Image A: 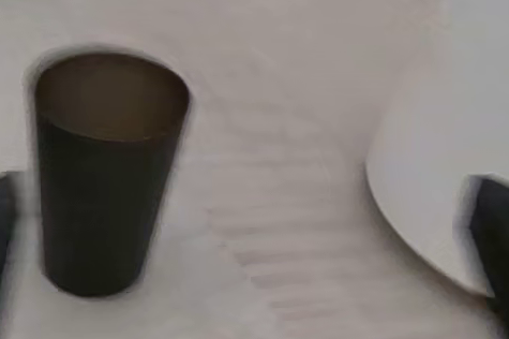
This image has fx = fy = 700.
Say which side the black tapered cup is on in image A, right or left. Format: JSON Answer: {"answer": "left"}
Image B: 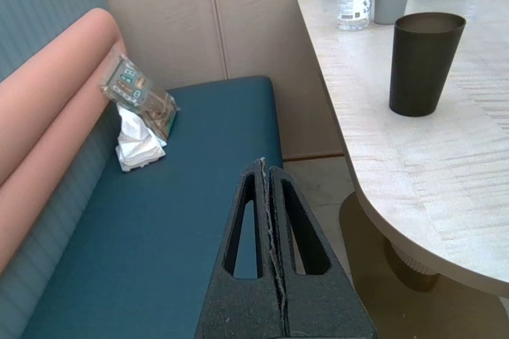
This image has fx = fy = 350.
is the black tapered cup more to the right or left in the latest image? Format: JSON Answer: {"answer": "right"}
